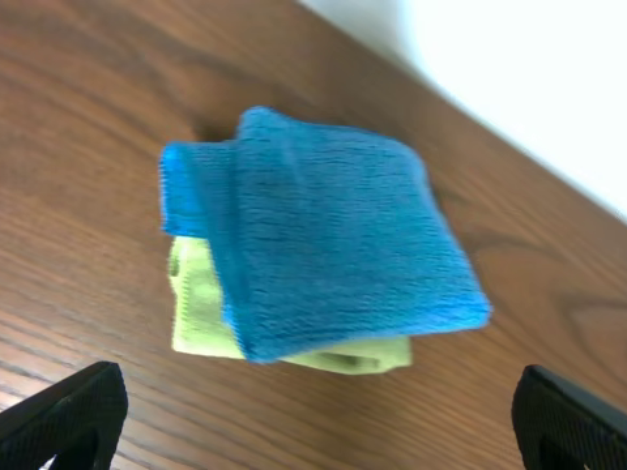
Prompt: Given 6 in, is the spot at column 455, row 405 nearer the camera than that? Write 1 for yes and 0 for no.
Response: 0

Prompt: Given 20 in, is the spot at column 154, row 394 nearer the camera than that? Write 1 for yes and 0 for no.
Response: 1

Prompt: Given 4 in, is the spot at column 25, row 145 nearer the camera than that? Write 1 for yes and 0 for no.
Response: 0

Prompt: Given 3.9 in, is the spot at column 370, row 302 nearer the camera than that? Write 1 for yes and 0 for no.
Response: 0

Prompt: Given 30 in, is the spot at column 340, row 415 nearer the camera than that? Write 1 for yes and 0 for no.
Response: 1

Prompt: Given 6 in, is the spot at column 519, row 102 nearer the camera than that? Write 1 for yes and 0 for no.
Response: 0

